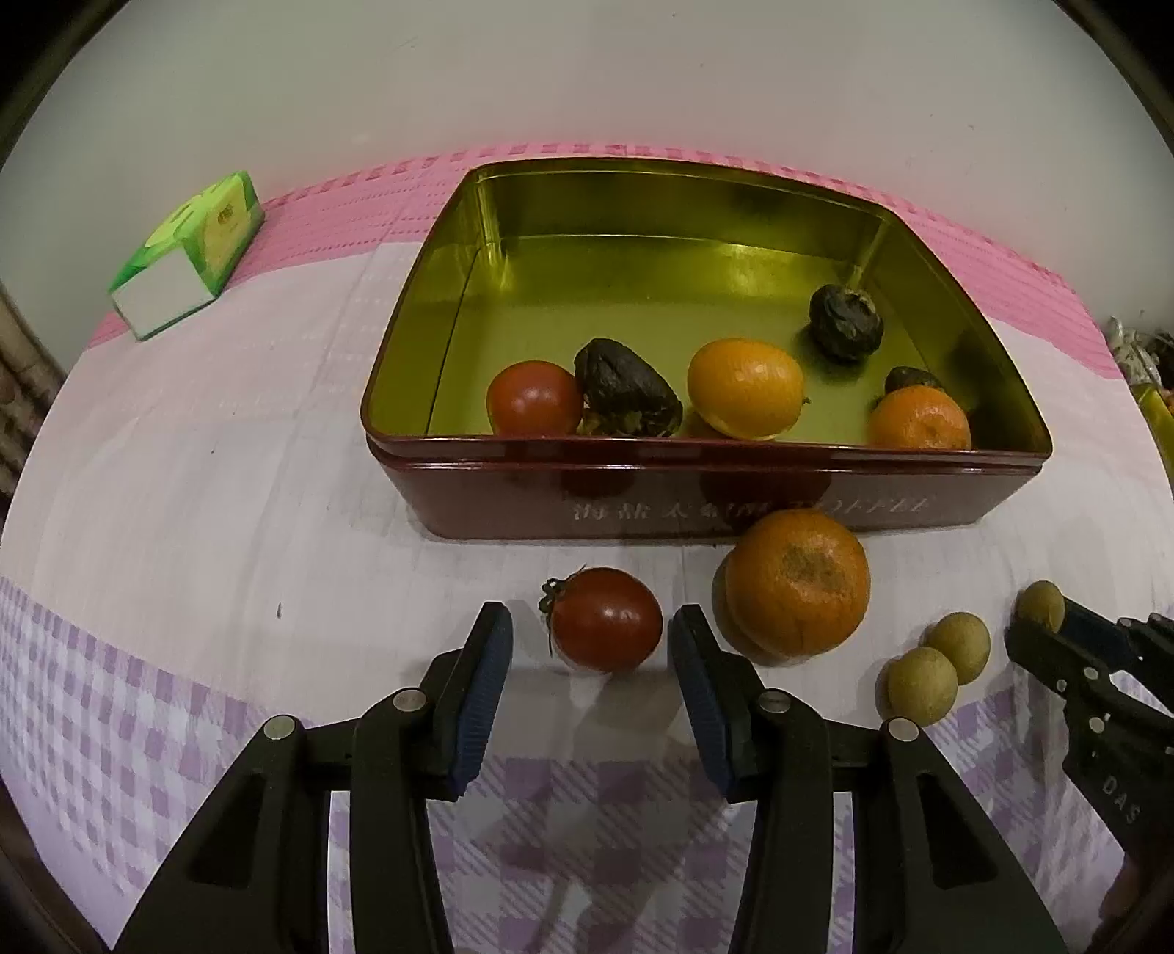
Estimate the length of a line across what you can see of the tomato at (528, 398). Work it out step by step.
Real size ≈ 2.9 cm
Opposite edges: (486, 398), (582, 398)
Size in pixels = 582 − 486 = 96 px
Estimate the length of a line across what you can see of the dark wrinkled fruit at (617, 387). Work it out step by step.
Real size ≈ 2.7 cm
Opposite edges: (580, 387), (671, 387)
Size in pixels = 671 − 580 = 91 px
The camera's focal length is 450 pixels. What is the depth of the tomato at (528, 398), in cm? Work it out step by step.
Depth = focal length × real size ÷ size in pixels = 450 × 2.9 ÷ 96 = 13.6 cm
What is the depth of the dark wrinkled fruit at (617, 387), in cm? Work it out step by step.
Depth = focal length × real size ÷ size in pixels = 450 × 2.7 ÷ 91 = 13.4 cm
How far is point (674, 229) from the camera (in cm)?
21.4
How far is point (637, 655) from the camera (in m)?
0.108
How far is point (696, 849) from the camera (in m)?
0.093
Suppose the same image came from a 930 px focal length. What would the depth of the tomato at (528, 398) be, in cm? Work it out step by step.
Depth = focal length × real size ÷ size in pixels = 930 × 2.9 ÷ 96 = 28.1 cm
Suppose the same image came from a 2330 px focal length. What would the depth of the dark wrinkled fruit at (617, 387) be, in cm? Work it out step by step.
Depth = focal length × real size ÷ size in pixels = 2330 × 2.7 ÷ 91 = 69.1 cm
